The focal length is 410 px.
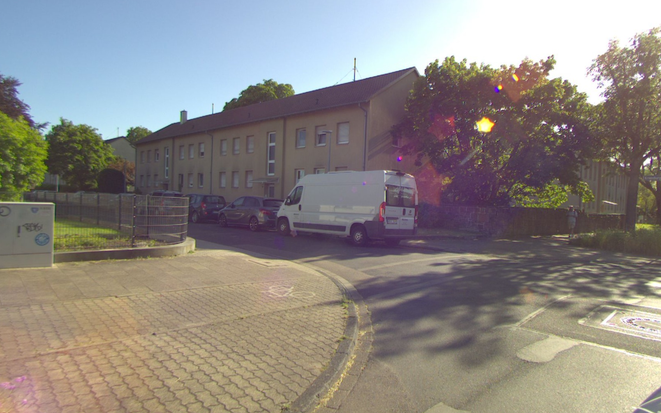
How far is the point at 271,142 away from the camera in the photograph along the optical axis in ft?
101

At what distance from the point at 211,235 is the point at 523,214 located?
49.6ft

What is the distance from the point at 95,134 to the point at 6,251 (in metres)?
55.0

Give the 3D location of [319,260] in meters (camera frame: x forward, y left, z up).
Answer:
(10.19, 0.28, -1.29)

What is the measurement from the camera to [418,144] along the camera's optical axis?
2377cm

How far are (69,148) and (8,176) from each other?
3380 cm

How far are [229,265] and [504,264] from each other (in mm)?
6483

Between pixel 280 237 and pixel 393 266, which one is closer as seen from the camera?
pixel 393 266

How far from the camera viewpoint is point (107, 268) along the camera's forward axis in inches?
277

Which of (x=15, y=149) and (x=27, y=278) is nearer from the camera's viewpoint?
(x=27, y=278)

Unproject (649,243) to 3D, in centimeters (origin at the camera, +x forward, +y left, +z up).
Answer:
(1592, -1227, -138)

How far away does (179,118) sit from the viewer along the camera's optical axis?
158 ft

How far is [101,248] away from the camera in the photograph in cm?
891

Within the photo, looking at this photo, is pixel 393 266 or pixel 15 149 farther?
pixel 15 149

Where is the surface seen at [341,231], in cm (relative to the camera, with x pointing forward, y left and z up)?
(1414, -36, -85)

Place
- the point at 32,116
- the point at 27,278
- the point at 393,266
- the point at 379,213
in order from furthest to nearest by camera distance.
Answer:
1. the point at 32,116
2. the point at 379,213
3. the point at 393,266
4. the point at 27,278

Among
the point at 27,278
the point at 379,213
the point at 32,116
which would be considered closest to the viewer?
the point at 27,278

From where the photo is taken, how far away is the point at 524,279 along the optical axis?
8.09 m

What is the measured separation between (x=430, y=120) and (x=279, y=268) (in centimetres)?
1572

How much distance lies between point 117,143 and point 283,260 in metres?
65.7

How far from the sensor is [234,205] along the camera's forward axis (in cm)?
1918

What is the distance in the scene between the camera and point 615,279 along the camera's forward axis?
831 centimetres

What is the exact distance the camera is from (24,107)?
39.3m
